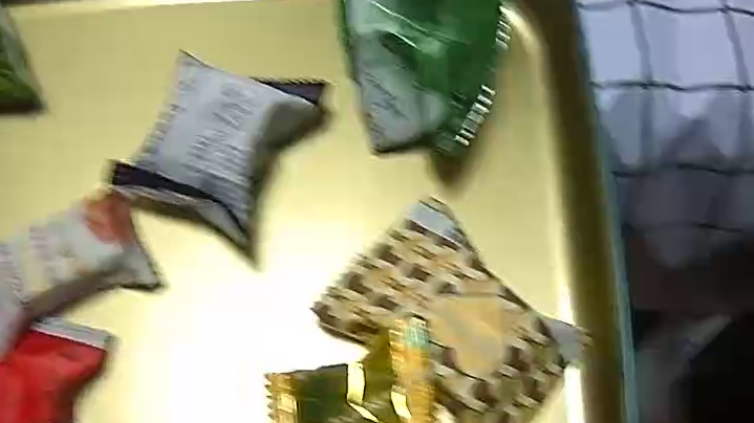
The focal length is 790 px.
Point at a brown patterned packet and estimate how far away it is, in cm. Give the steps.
Location: (502, 355)
Edges: (367, 252), (536, 409)
Size in pixels = √((536 − 367)² + (409 − 252)²) = 231 px
Real size ≈ 6.6 cm
Distance from the camera = focal length × real size / size in pixels = 790 × 6.6 / 231 = 22.6 cm
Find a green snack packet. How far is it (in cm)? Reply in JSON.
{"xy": [427, 39], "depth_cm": 22.6}
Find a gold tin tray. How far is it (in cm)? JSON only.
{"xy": [106, 9], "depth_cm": 25.0}
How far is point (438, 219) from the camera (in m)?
0.232
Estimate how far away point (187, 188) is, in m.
0.218
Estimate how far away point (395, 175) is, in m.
0.244
